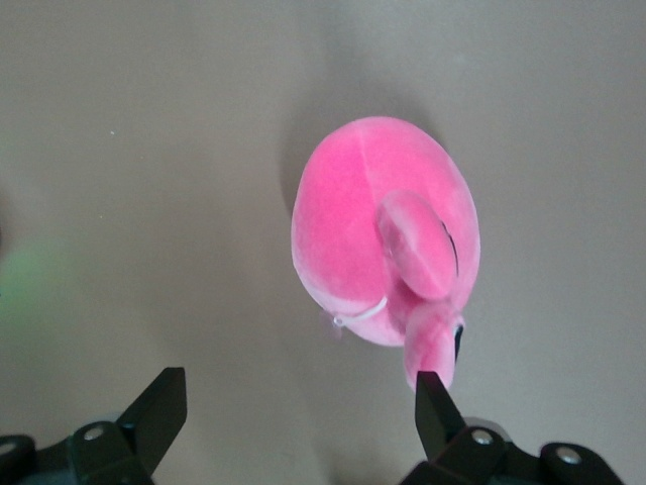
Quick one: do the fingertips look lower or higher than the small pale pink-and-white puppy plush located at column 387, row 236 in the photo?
Lower.

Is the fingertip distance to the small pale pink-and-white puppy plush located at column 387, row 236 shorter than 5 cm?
Nope.

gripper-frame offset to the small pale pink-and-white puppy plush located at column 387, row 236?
4.5 cm right, 6.2 cm up and 6.5 cm forward.

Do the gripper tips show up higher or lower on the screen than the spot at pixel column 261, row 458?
Higher.

